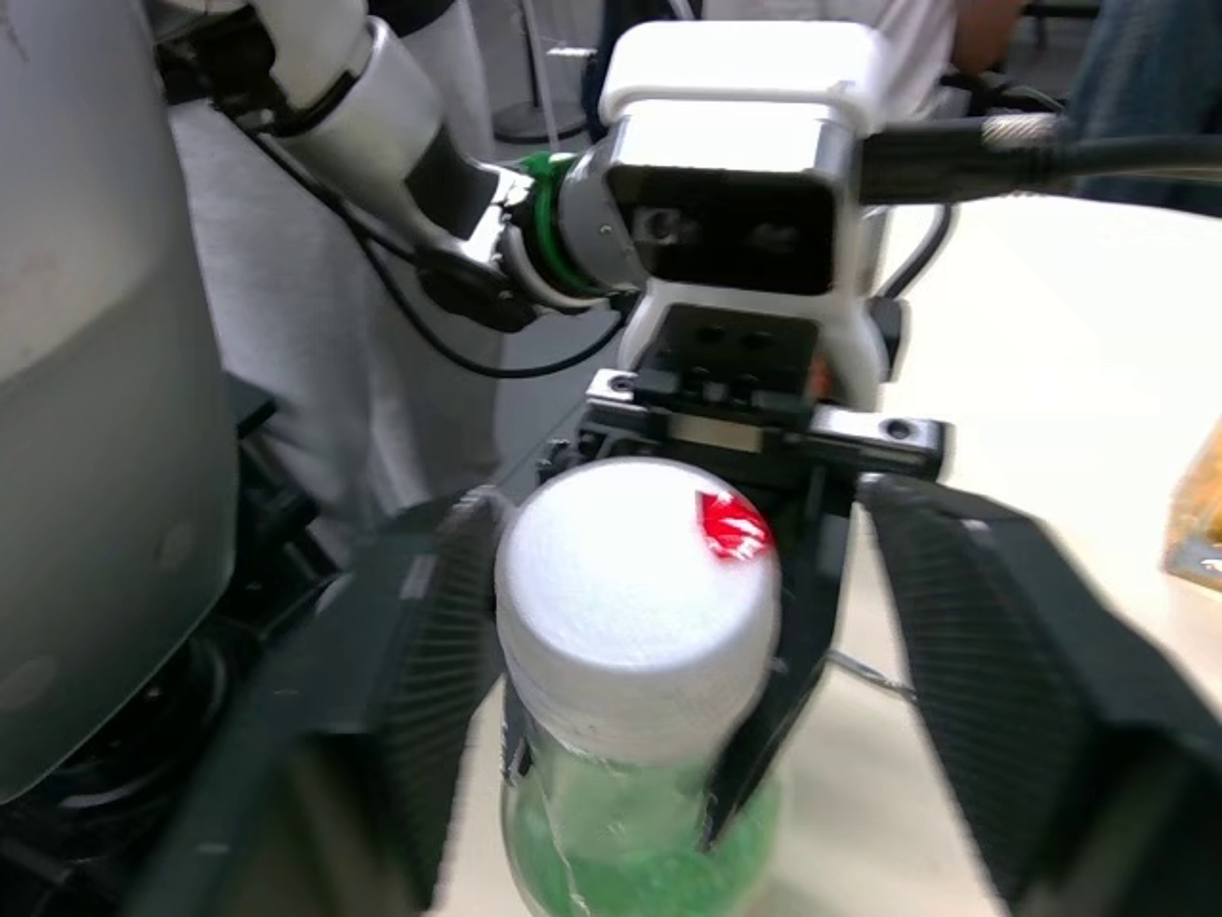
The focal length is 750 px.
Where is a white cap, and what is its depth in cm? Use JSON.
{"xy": [638, 635], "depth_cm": 8.7}
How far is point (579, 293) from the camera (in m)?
0.342
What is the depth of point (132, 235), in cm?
26.9
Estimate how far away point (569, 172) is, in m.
0.307
